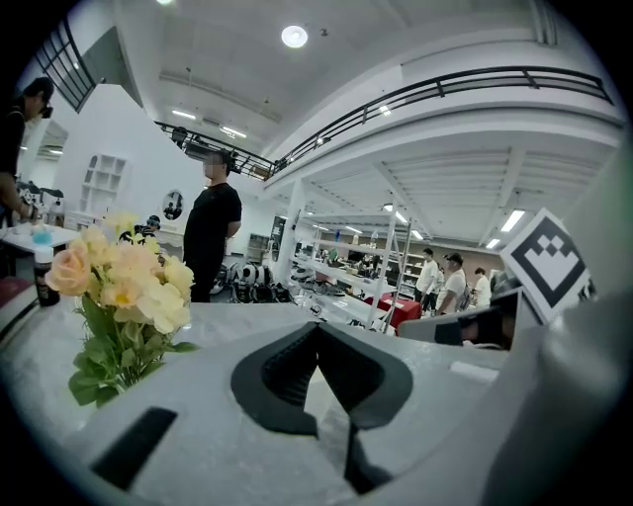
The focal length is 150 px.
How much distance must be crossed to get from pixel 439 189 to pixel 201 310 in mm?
3627

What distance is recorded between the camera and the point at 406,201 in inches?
117.31

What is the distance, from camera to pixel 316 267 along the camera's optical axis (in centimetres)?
229.6

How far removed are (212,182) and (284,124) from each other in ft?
20.071

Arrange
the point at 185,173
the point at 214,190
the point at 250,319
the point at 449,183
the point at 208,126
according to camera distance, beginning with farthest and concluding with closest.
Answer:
the point at 208,126 → the point at 185,173 → the point at 449,183 → the point at 214,190 → the point at 250,319

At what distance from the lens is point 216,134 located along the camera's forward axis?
17.610 ft

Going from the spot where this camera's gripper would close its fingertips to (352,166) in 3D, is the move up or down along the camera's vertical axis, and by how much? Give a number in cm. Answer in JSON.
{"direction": "up", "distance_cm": 134.1}

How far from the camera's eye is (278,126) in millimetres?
5409

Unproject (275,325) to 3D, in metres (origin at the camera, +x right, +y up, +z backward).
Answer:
(-0.156, -0.289, -0.516)

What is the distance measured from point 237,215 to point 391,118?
201.6 cm

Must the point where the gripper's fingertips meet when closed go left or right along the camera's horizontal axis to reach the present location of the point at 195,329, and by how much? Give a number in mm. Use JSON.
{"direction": "left", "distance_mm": 373}

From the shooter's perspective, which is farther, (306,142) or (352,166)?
(306,142)

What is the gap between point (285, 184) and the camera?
11.429ft

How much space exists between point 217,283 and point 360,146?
9.794ft

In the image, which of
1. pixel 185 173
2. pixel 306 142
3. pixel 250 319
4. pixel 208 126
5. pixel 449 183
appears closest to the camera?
pixel 250 319

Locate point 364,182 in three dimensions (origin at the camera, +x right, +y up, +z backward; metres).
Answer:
(1.014, 1.428, -2.959)

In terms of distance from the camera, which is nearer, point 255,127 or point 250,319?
point 250,319

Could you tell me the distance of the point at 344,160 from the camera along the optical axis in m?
2.006

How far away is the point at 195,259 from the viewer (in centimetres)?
96.6

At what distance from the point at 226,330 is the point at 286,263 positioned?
2551 mm

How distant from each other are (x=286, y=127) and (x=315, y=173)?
4281mm

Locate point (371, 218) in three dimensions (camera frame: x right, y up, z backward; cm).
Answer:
(71.8, 39.9, -188.6)

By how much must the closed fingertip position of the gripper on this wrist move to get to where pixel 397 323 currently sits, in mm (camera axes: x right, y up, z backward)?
(1073, -957, -1644)

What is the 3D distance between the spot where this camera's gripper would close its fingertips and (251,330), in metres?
0.461

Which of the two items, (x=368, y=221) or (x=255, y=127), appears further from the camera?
(x=255, y=127)

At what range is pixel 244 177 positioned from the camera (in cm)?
436.3

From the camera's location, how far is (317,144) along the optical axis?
3.187 metres
